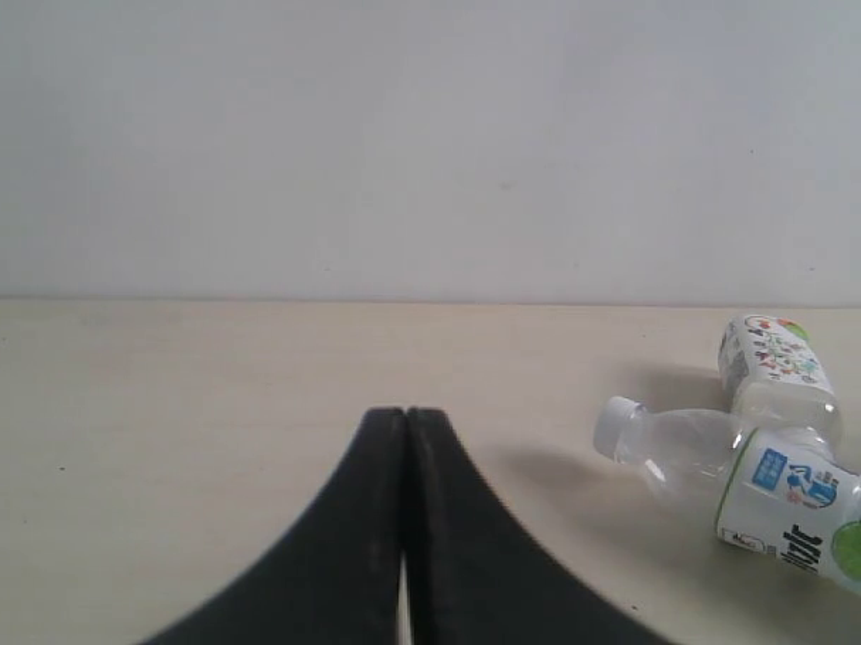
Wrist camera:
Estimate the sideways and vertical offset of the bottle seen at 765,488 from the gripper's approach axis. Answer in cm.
right by 17.8; down by 15.2
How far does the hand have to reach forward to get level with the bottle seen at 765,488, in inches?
7.5
